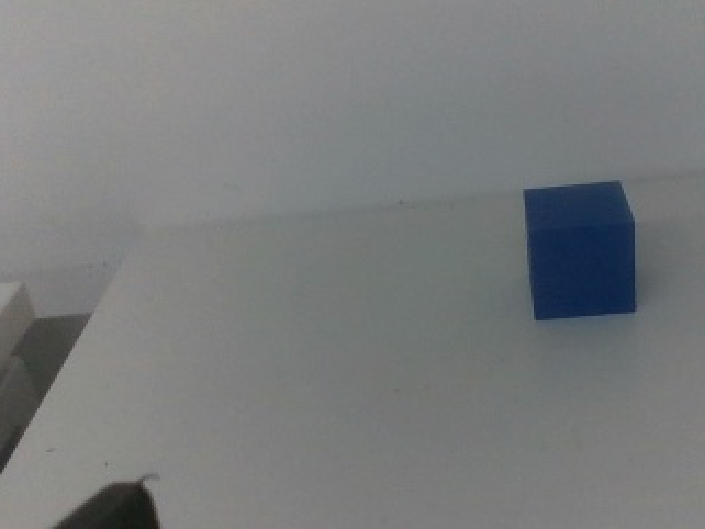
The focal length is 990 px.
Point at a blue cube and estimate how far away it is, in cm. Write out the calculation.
Pixel: (576, 214)
Edge pixels: (576, 185), (588, 314)
Size in pixels = sqrt((588 - 576)^2 + (314 - 185)^2) = 130 px
Physical size ≈ 6.7 cm
Depth = focal length * physical size / size in pixels = 990 * 6.7 / 130 = 51.0 cm
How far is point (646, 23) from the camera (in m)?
0.598
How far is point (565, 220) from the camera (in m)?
0.488
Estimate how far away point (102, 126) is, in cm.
63.2
